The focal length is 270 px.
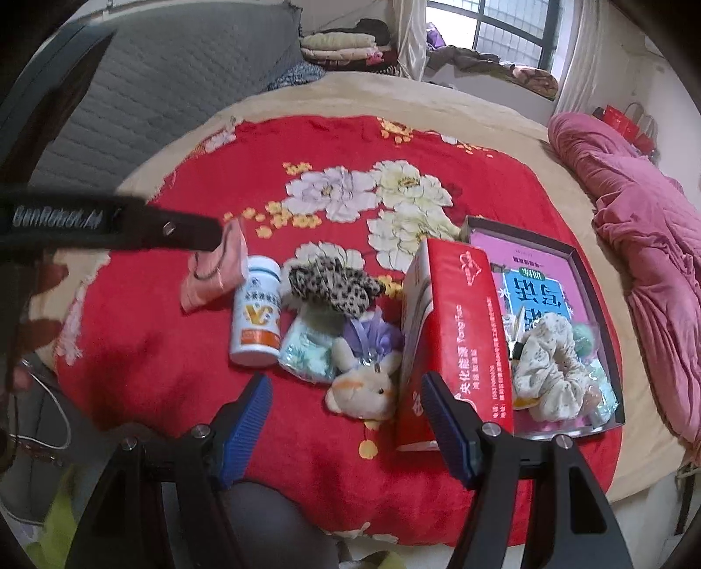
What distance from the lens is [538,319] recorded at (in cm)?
28.4

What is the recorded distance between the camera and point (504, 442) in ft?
0.217

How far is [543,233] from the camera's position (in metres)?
0.389

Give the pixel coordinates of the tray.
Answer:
(585,280)

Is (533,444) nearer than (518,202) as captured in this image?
Yes

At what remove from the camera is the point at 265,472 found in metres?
0.190

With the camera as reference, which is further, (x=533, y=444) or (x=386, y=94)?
(x=386, y=94)

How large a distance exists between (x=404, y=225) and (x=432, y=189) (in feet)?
0.422

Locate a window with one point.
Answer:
[512,26]

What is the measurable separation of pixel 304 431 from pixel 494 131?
1.086m

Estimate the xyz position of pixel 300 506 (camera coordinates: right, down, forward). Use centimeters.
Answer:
(-4.0, 17.0, 17.8)

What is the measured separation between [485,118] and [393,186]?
0.900 metres

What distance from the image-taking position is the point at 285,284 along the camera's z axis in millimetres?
301

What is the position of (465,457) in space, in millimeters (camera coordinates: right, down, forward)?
(36, 46, 67)

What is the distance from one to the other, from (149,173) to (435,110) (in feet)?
3.222

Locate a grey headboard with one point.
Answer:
(175, 79)

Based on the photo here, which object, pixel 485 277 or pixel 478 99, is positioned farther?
pixel 478 99

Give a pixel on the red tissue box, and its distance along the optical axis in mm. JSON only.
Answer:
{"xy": [455, 332], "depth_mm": 183}

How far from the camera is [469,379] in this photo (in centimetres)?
16.4

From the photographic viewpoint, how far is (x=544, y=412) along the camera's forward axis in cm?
17.7

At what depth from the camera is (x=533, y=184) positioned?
48.2cm
